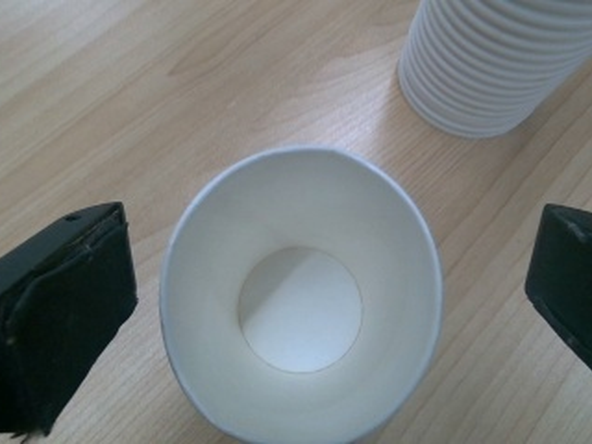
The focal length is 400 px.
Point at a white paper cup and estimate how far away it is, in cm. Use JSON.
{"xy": [300, 272], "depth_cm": 18.1}
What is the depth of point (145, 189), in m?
0.19
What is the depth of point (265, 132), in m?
0.20
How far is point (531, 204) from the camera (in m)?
0.19
